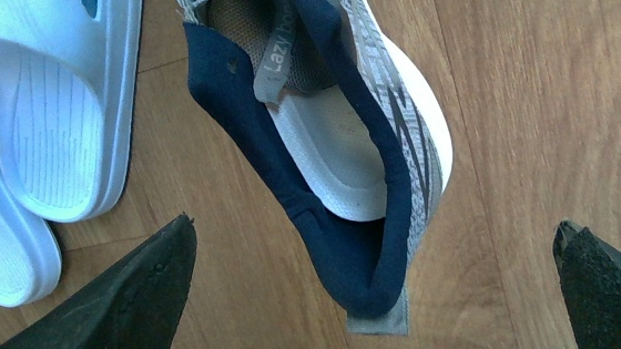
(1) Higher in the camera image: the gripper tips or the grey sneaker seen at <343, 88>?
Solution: The grey sneaker seen at <343, 88>.
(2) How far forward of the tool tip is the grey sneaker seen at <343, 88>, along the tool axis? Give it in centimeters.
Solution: 5.9 cm.
